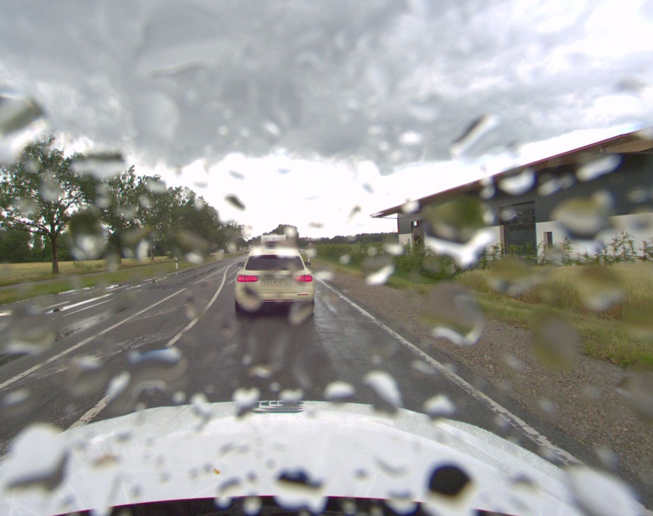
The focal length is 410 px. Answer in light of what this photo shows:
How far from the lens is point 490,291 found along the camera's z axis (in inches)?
594

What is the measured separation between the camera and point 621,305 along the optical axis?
396 inches

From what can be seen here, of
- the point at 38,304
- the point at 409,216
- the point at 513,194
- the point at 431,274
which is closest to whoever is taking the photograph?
the point at 38,304

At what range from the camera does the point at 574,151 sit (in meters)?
28.2

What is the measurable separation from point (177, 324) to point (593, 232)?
3510cm

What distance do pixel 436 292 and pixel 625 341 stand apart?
670 centimetres

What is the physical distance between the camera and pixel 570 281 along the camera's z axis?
11926 mm

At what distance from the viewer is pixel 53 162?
29.3 metres

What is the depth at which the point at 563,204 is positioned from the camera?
37497 mm

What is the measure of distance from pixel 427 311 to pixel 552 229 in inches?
1318

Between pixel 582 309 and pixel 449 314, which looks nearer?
pixel 449 314

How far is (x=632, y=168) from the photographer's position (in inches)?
1212

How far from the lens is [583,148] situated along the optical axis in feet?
90.3

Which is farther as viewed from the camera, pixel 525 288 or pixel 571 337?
pixel 525 288

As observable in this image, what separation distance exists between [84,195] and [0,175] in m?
8.40

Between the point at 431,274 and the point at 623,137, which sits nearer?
the point at 431,274

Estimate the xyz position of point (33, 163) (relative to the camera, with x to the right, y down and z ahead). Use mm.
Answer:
(-21724, -6843, 27368)

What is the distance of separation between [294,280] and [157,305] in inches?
173

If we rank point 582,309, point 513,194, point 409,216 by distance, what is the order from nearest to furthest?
1. point 582,309
2. point 513,194
3. point 409,216

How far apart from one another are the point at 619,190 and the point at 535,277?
77.1 ft

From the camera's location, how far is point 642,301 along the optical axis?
952 cm

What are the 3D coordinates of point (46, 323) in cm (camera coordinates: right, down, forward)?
(-639, 147, 859)

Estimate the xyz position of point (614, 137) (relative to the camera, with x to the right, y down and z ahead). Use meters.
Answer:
(15.43, -6.60, 25.28)
